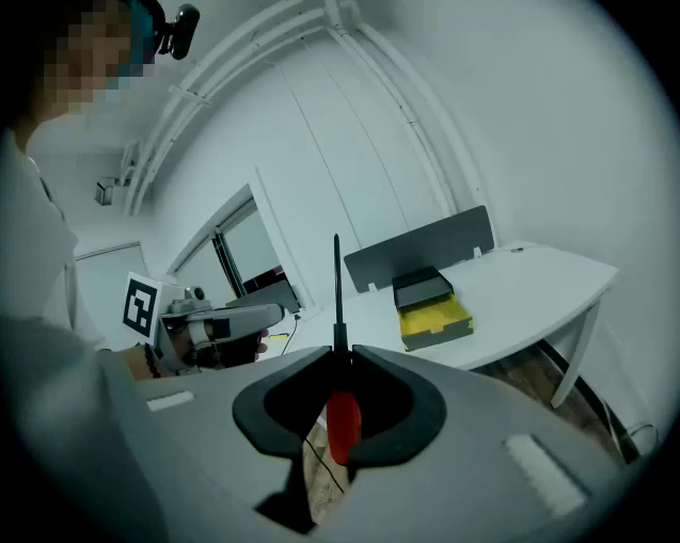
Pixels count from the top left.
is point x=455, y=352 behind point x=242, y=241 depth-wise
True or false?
false

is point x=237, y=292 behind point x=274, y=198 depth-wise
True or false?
true

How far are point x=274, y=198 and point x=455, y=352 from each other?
1237 millimeters

